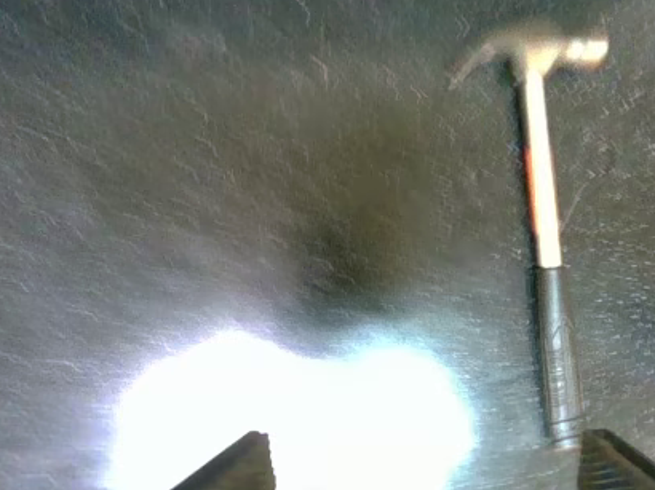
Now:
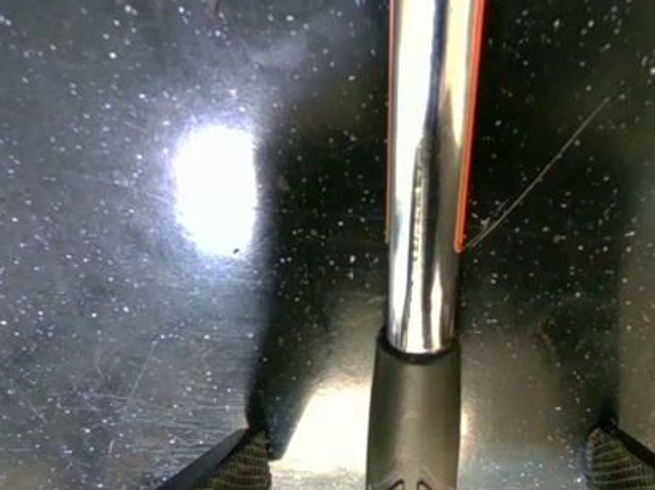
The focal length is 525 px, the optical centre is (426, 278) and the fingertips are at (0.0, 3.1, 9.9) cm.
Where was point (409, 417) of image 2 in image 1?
[555, 296]
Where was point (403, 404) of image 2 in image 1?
[552, 289]
